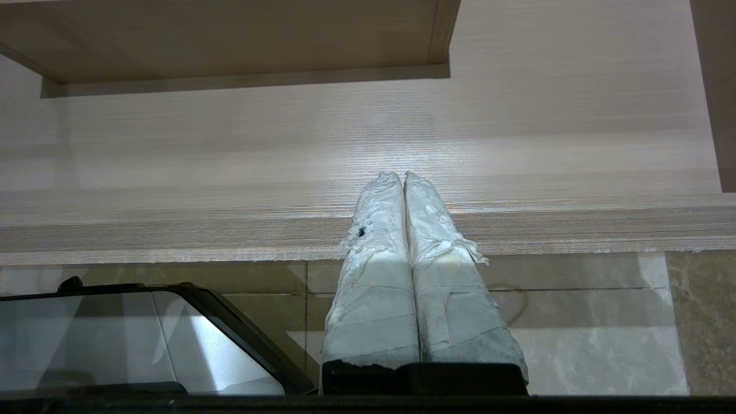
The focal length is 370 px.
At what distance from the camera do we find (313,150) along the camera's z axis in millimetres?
339

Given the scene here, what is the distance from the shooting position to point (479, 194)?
323 millimetres

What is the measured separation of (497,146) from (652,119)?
0.454 feet

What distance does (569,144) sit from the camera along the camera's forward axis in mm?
325

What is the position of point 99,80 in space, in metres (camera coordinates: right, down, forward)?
(-0.264, -0.123, 0.362)

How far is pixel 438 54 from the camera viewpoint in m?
0.33

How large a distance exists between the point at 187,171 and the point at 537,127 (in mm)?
319

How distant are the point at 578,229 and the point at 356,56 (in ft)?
0.77

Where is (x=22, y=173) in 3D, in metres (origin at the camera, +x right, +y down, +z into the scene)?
(-0.327, -0.032, 0.349)

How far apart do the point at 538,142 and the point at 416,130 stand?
0.11 meters

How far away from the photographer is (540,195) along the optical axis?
31.9cm

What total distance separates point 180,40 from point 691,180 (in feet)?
1.47

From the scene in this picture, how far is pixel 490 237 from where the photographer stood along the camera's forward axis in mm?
293

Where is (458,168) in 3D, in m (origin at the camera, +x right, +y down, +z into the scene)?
(0.078, -0.034, 0.328)

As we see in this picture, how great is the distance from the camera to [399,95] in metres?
0.34

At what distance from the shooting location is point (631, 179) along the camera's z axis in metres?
0.32

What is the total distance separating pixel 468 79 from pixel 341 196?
0.519ft

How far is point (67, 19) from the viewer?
279mm
